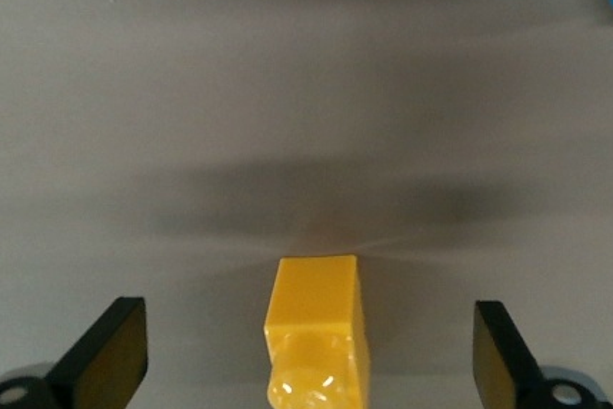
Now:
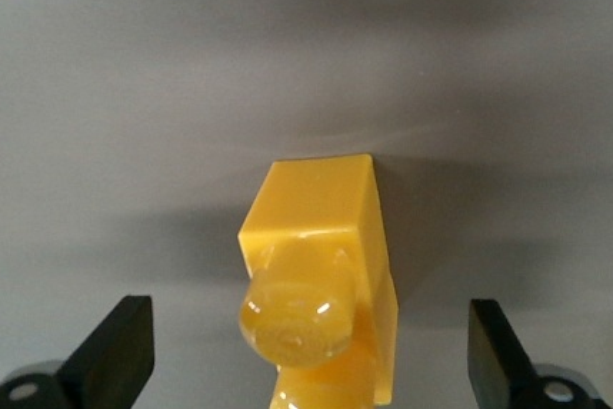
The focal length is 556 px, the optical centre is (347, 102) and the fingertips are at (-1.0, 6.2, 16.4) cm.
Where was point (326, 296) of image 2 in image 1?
[327, 375]
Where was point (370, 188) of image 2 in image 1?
[355, 282]
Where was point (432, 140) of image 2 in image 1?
[401, 246]
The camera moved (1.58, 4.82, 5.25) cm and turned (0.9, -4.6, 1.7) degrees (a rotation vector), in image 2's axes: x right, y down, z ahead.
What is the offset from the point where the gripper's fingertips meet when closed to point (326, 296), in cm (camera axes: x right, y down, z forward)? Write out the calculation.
Match in image 1: (327, 375)
Lens distortion: small
Corrected for the turn = (327, 375) rotated by (-0.9, 4.6, -1.7) degrees = (380, 386)
Disparity in y = 386 − 296 = 90 px
Pixels from centre = 386 − 102 = 284 px
Depth = (focal length × move down − pixels from centre × move ahead) / disparity = (556 × 4.82 − 284 × 5.25) / 90 = (2679.92 − 1491) / 90 = 1188.92 / 90 = 13.2 cm
Right of the camera = (x − centre x) × depth / focal length = (326 − 347) × 13.2 / 556 = -0.5 cm
Down from the camera = (y − centre y) × depth / focal length = (296 − 102) × 13.2 / 556 = 4.6 cm
From the fingertips = (right, down, depth) − fingertips = (-0.5, 4.6, 13.2) − (-1.0, 6.2, 16.4) = (0.5, -1.6, -3.2) cm
Would the fingertips close on that exact spot? no
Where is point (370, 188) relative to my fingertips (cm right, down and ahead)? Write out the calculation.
Match in image 1: (355, 282)
Lens distortion: small
Corrected for the turn = (355, 282) rotated by (-0.9, 4.6, -1.7) degrees = (405, 292)
Disparity in y = 292 − 188 = 104 px
Pixels from centre = 292 − 102 = 190 px
Depth = (focal length × move down − pixels from centre × move ahead) / disparity = (556 × 4.82 − 190 × 5.25) / 104 = (2679.92 − 997.5) / 104 = 1682.42 / 104 = 16.2 cm
Right of the camera = (x − centre x) × depth / focal length = (370 − 347) × 16.2 / 556 = 0.7 cm
Down from the camera = (y − centre y) × depth / focal length = (188 − 102) × 16.2 / 556 = 2.5 cm
From the fingertips = (right, down, depth) − fingertips = (0.7, 2.5, 16.2) − (-1.0, 6.2, 16.4) = (1.7, -3.7, -0.2) cm
Would the fingertips close on that exact spot? no
